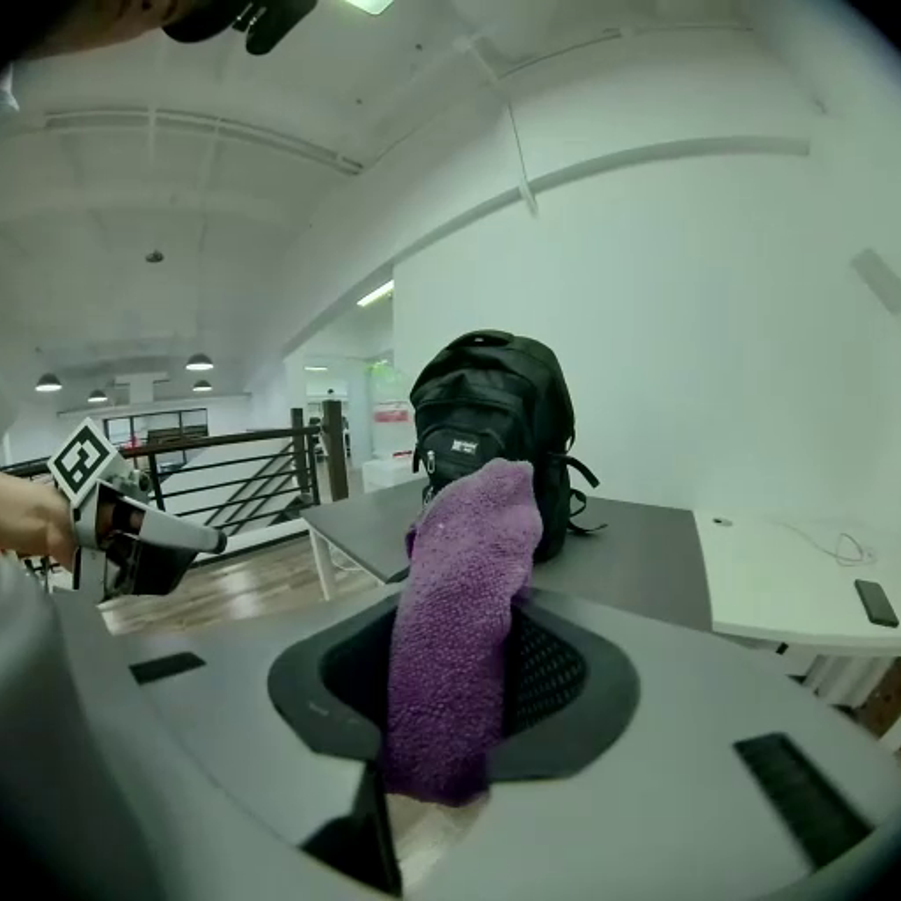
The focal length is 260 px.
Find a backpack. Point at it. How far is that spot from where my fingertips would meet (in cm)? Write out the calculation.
Where the fingertips would meet: at (439, 576), depth ≈ 10.7 cm
Backpack: at (495, 423), depth ≈ 44.7 cm
Forward = object depth - fingertip depth = 44.7 - 10.7 = 34.0 cm
Right of the fingertips ≈ 7.4 cm
Down from the fingertips ≈ -10.3 cm
Straight-line distance = √(forward² + right² + down²) = √(34.0² + 7.4² + (-10.3)²) = 36.3 cm
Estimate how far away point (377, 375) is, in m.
1.286
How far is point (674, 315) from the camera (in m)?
0.689
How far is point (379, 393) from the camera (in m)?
1.303
